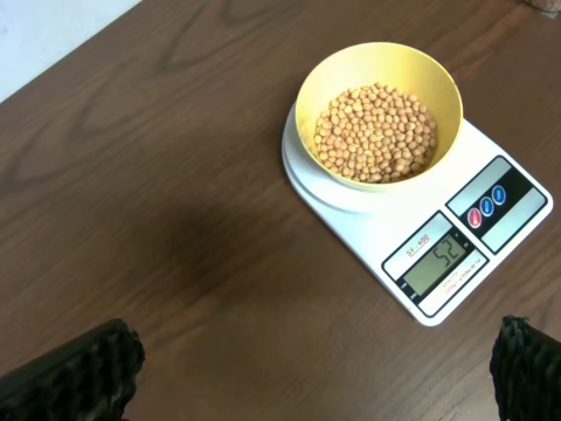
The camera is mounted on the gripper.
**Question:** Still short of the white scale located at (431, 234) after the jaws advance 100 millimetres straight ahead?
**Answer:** yes

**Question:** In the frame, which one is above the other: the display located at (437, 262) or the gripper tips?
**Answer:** the display located at (437, 262)

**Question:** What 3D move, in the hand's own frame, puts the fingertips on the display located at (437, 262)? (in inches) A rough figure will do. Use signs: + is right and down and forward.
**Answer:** 4, 4, 7

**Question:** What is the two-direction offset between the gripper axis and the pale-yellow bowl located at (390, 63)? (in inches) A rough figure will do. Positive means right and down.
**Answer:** 2, -2

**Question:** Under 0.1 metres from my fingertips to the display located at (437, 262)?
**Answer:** no

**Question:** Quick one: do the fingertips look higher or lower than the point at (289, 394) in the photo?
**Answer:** higher

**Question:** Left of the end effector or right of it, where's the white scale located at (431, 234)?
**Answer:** right

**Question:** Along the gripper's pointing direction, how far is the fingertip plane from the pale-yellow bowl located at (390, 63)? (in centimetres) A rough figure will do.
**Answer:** 25

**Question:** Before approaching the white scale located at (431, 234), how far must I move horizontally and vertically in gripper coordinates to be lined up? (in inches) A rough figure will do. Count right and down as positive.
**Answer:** 4, 3

